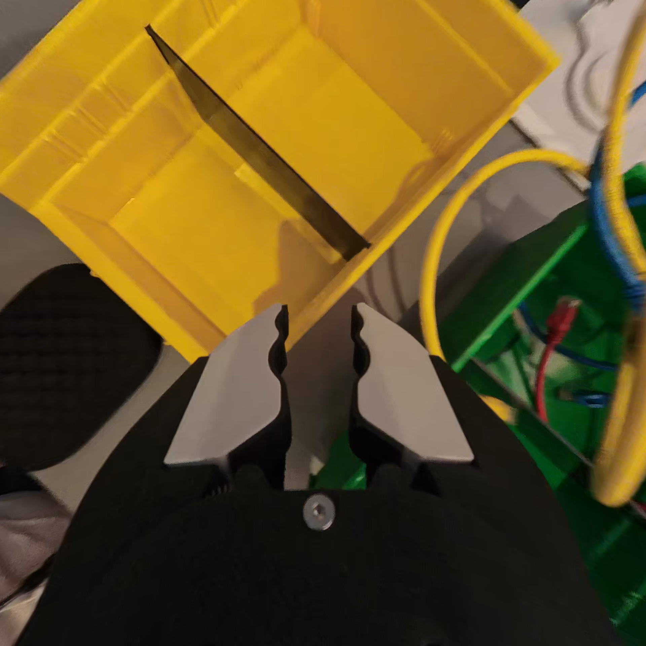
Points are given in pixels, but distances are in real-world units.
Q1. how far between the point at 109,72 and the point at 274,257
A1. About 0.157 meters, straight-line.

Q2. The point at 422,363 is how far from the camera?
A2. 0.091 meters or so.

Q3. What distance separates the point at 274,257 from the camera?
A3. 0.253 meters or so.

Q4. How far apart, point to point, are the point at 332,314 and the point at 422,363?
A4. About 0.167 meters apart.

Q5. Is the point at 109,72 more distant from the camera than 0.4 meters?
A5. nope

